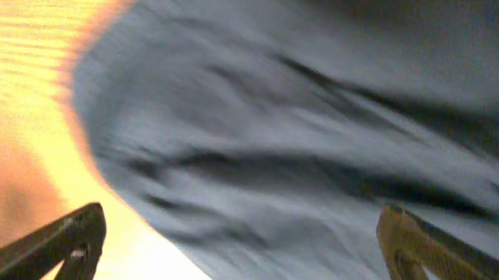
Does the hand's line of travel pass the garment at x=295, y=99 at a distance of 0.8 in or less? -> no
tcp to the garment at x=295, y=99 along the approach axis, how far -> 6.2 in
